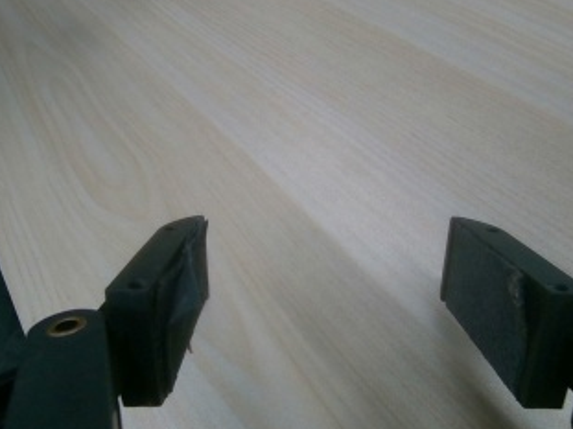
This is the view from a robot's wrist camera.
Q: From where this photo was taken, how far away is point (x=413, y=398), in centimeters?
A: About 11.1 cm from the camera.
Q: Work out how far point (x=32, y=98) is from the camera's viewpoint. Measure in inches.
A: About 8.8 in.
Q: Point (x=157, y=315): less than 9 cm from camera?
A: yes
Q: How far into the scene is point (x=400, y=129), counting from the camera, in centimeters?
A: Point (x=400, y=129) sits about 14.9 cm away.
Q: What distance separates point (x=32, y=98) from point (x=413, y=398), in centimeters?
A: 24.0 cm
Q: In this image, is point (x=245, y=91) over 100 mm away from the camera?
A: yes
